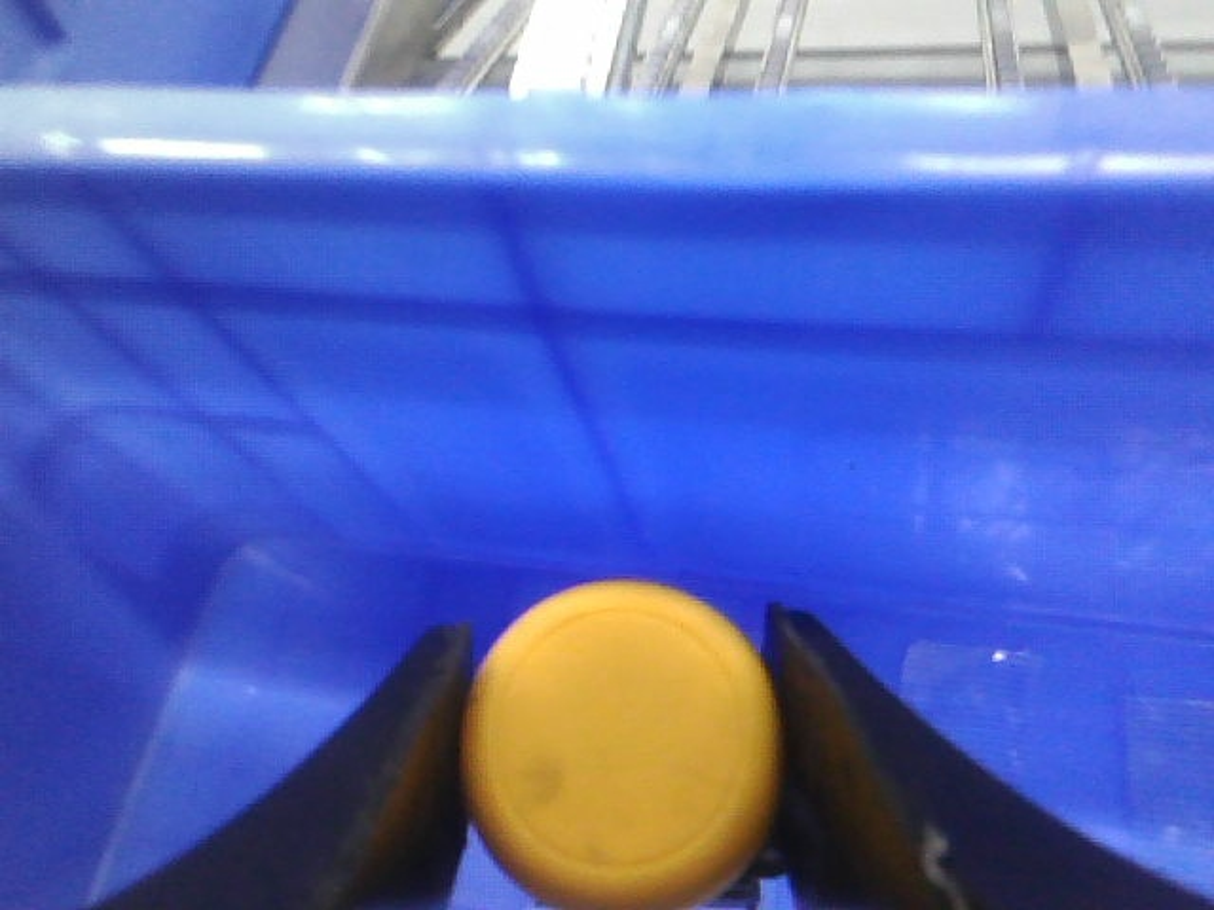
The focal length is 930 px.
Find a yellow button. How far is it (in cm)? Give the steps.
Location: (621, 725)
Edges: (463, 745), (778, 745)
Apparent size = 778 - 463 = 315 px
True size: about 3.4 cm
Depth = focal length * true size / apparent size = 930 * 3.4 / 315 = 10.0 cm
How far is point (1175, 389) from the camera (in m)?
0.133
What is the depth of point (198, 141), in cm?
13.0
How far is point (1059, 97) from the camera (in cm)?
10.8
